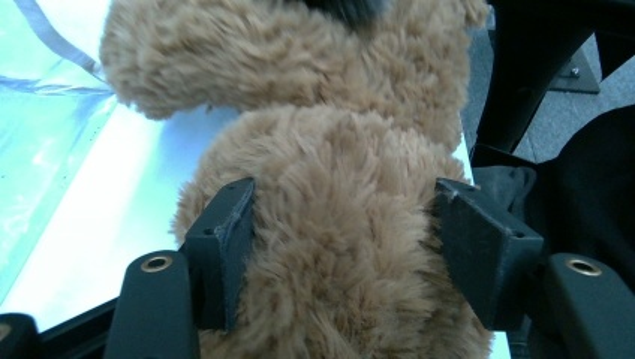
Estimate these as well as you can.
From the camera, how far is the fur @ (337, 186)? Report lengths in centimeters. 9.9 cm.
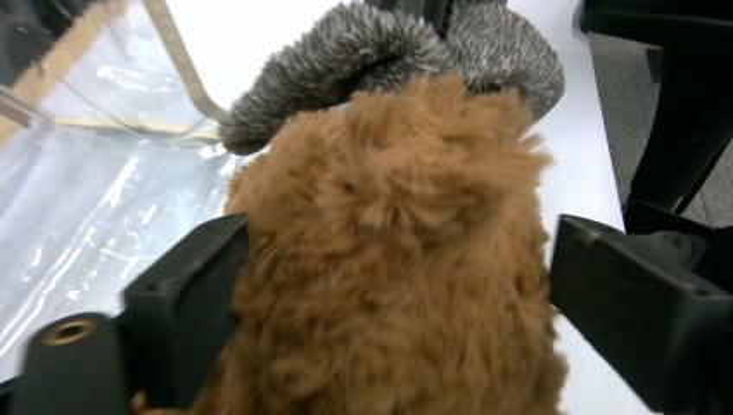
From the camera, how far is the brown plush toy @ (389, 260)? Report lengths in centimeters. 8.5 cm.
